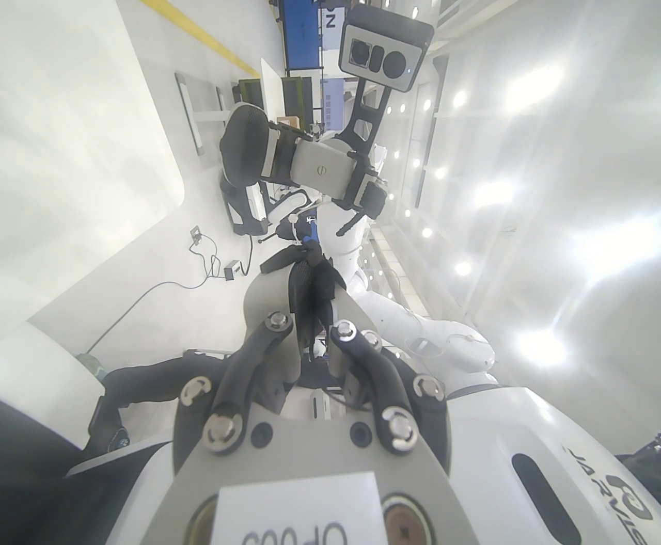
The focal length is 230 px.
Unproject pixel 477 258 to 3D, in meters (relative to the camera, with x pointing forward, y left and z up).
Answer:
(3.914, -2.708, 0.215)

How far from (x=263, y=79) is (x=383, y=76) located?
181.7 centimetres

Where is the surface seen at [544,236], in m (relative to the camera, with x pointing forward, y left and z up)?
(2.916, -2.860, 0.441)

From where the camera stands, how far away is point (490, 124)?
3.62 metres

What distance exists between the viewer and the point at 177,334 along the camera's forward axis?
1.54 metres

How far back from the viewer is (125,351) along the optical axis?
115.6 centimetres

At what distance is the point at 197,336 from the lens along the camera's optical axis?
1.75 meters

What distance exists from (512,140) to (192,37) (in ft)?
13.21

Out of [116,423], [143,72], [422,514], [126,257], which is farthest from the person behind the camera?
[143,72]

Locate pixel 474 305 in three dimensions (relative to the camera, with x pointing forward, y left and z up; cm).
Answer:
(400.0, -271.4, -60.5)

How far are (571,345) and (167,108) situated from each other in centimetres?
453.1

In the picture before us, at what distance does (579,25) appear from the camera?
8.282 ft

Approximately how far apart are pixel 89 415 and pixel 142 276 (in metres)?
0.85

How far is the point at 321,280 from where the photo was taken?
127 mm

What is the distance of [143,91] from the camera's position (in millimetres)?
404

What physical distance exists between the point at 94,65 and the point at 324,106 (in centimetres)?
633.3

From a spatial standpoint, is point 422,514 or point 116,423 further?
point 116,423

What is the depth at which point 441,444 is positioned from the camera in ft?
0.20

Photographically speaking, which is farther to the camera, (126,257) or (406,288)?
(406,288)

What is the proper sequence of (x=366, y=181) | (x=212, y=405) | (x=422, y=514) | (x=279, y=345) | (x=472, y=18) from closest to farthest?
(x=422, y=514) < (x=212, y=405) < (x=279, y=345) < (x=366, y=181) < (x=472, y=18)

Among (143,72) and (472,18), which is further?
(472,18)

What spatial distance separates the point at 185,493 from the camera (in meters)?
0.05

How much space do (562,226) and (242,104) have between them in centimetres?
393.0
